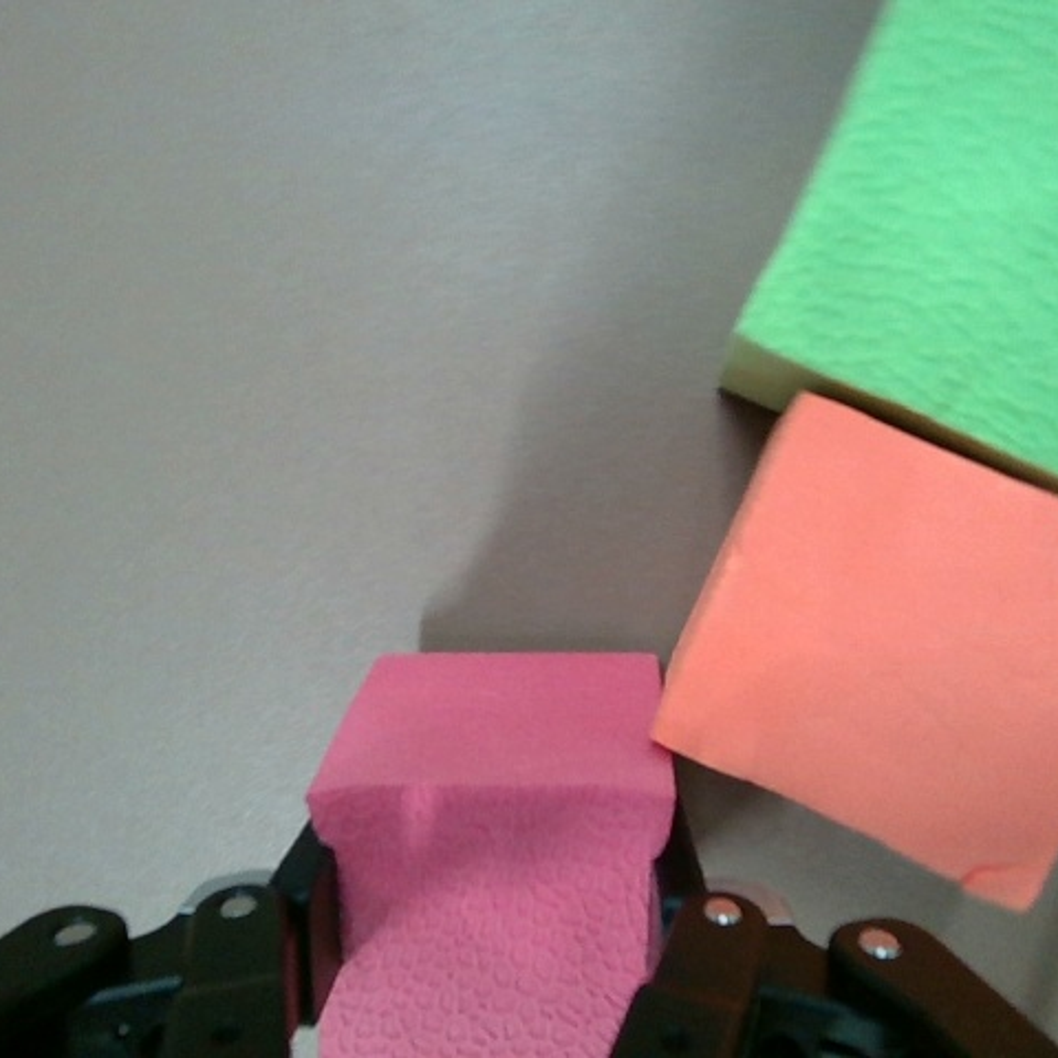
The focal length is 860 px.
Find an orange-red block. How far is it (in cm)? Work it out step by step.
Pixel: (924, 640)
Endpoints: (838, 818), (1002, 474)
Apparent size = √((1002 - 838)² + (818 - 474)²) = 381 px
Physical size ≈ 5.7 cm
Distance = focal length · physical size / apparent size = 860 · 5.7 / 381 = 12.9 cm
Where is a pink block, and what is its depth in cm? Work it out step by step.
Pixel: (492, 794)
Endpoints: (336, 856), (653, 856)
Apparent size = 653 - 336 = 317 px
Physical size ≈ 4.8 cm
Distance = focal length · physical size / apparent size = 860 · 4.8 / 317 = 13.0 cm
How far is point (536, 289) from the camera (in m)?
0.185
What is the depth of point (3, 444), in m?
0.202
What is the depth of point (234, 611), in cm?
20.0
